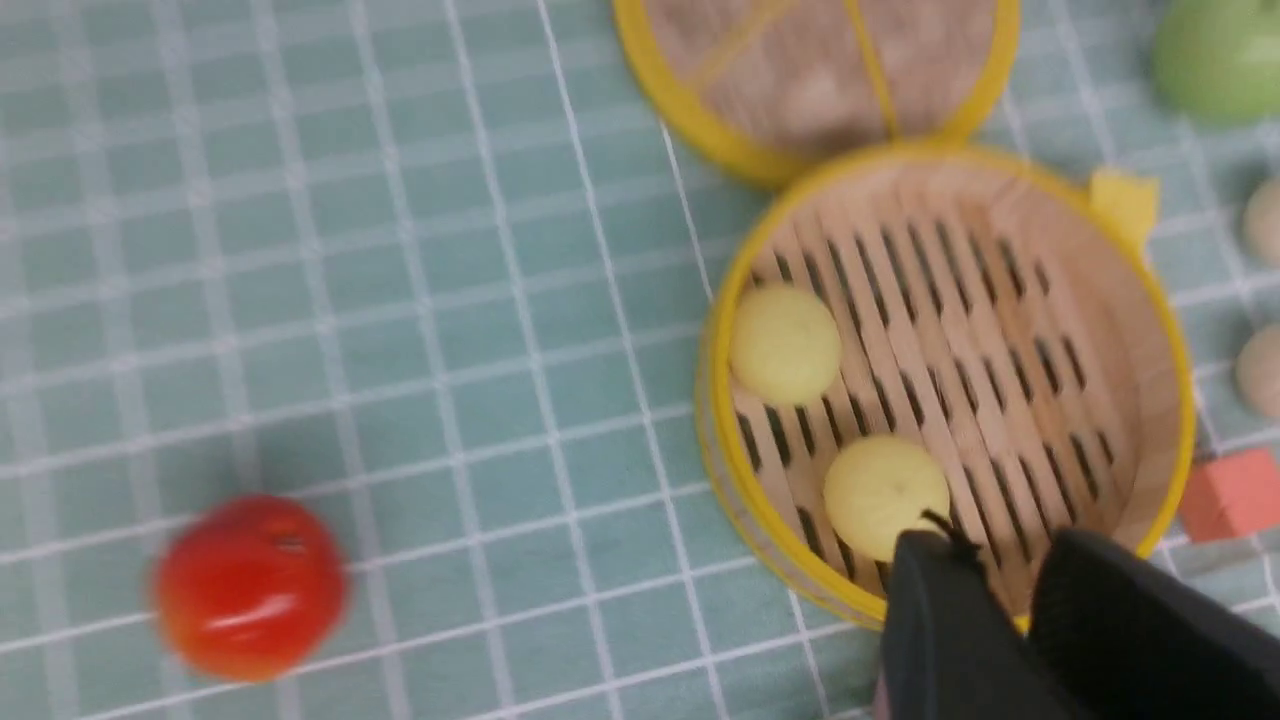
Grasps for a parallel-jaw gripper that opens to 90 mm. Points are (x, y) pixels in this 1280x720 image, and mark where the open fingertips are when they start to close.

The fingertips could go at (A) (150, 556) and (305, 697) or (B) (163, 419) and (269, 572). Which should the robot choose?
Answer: A

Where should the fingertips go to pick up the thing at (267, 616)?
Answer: [[247, 699], [280, 482]]

